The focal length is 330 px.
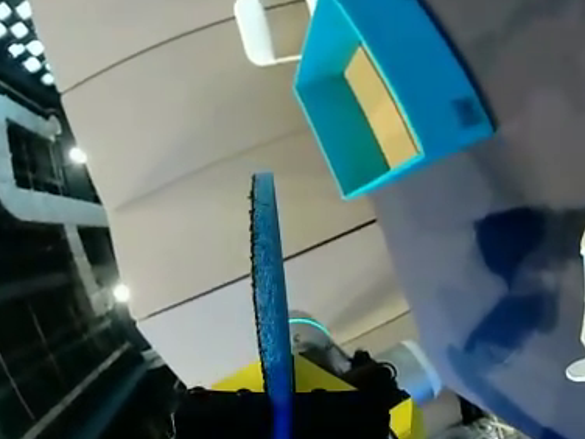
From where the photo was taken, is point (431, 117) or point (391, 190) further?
point (391, 190)

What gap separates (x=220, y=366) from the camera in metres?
1.829

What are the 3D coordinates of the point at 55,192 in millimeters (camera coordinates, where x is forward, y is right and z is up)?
(4947, -4410, 570)

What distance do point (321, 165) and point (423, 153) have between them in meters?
1.504

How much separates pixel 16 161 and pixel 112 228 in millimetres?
4298

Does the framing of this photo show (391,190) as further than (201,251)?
No

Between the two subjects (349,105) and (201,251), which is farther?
(201,251)

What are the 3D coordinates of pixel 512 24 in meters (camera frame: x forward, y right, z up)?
(0.275, 0.265, 0.238)

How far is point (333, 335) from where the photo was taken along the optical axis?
1.983 meters

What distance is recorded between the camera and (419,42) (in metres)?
0.392

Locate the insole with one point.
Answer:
[269, 307]

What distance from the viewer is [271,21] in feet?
5.629

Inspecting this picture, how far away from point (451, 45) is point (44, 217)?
6049mm

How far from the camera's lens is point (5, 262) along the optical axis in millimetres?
3475

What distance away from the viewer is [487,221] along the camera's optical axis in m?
0.488

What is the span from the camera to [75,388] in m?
4.055

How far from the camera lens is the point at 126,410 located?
4.920 m

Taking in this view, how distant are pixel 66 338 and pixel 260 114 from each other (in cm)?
513.5
